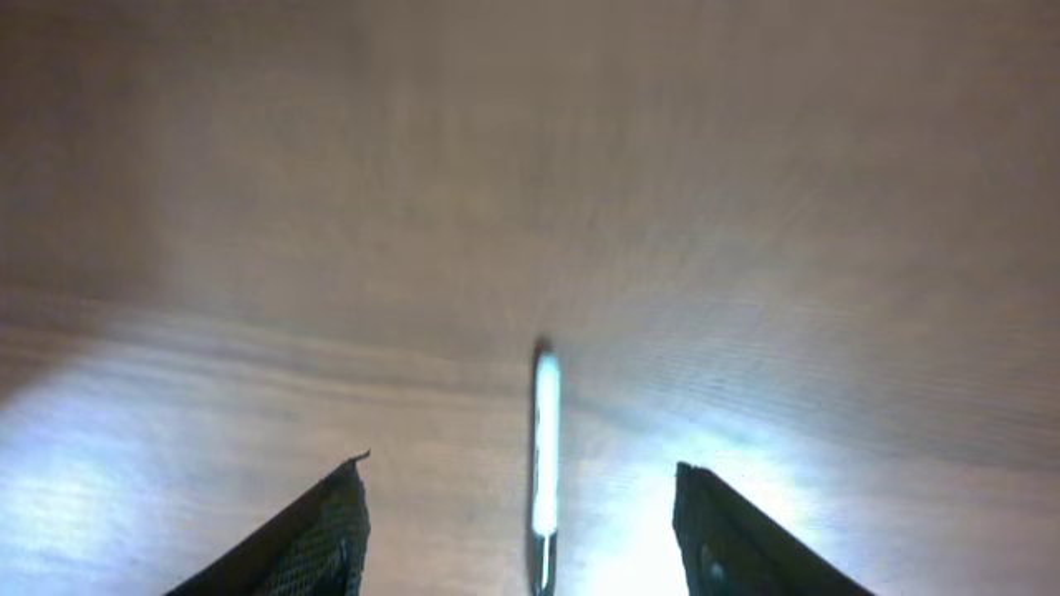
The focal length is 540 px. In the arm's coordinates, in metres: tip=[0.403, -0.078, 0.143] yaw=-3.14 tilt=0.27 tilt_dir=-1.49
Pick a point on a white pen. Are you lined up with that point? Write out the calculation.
White pen: pixel (547, 366)
Where the gripper would land: (534, 319)
Offset right in the picture ≈ 0.007 m
Offset up in the picture ≈ -0.021 m
Picture right, in the arm's axes = (cos(yaw), sin(yaw)) = (cos(-3.14), sin(-3.14)) = (-1.000, -0.002)
Picture up, in the arm's axes = (-sin(yaw), cos(yaw)) = (0.002, -1.000)
Move = offset right * picture right + offset up * picture up = 0.007 * (-1.000, -0.002) + (-0.021) * (0.002, -1.000) = (-0.007, 0.021) m
New position = tip + move = (0.403, -0.078) + (-0.007, 0.021) = (0.396, -0.057) m
Length of the move = sqrt((-0.007)^2 + 0.021^2) = 0.022 m
Lined up (within 0.02 m)? 0.022 >= 0.02, so no
